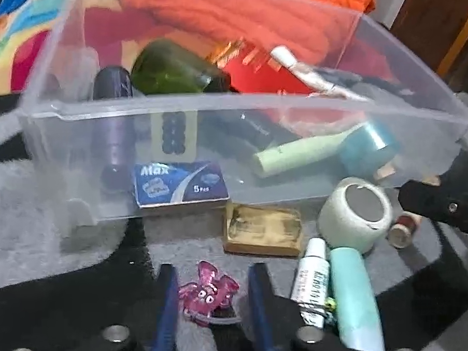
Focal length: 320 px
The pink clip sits 13.6 cm from the camera.
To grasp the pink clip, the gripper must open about 2.7 cm.
